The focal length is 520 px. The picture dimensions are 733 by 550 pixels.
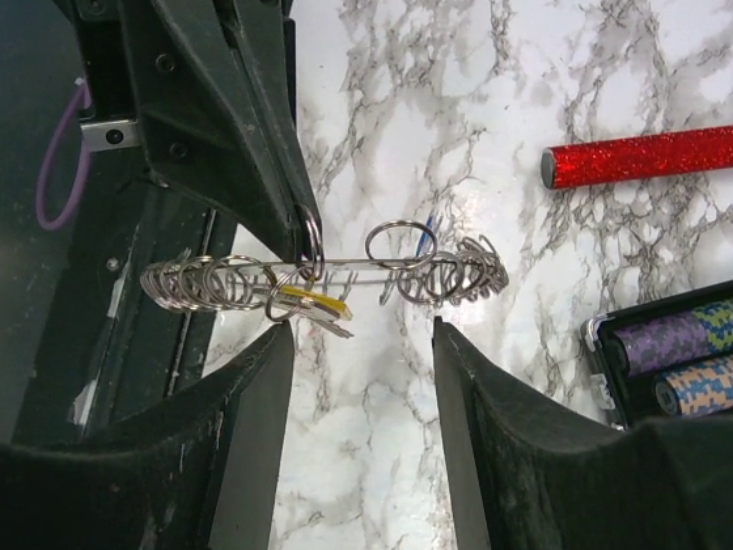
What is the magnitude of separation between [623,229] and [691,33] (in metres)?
0.232

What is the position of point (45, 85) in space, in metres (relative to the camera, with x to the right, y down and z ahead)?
(-0.334, -0.197, 0.537)

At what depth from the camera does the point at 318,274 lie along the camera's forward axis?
0.501 ft

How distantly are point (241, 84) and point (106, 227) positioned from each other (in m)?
0.411

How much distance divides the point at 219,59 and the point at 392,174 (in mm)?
357

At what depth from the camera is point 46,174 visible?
1.685ft

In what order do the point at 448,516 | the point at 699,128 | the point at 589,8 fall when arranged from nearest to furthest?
1. the point at 448,516
2. the point at 699,128
3. the point at 589,8

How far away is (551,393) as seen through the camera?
0.441 meters

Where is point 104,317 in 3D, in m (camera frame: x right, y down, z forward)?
(-0.242, 0.039, 0.479)

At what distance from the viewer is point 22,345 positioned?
0.478 metres

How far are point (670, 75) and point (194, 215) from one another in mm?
494

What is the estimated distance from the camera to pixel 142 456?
62 mm

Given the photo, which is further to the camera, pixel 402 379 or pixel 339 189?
pixel 339 189

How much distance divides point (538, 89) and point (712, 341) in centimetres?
28.1

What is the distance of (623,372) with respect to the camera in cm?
41.0

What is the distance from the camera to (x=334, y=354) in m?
0.461

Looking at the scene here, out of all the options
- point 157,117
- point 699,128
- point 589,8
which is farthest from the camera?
point 589,8

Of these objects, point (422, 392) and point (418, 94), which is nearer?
point (422, 392)

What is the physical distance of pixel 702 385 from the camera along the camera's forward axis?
39.0 centimetres

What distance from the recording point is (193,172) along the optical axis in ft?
0.589

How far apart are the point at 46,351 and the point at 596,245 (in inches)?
20.23

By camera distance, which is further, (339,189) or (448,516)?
(339,189)

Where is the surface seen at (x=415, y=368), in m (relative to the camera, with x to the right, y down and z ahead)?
(0.043, 0.082, 0.453)
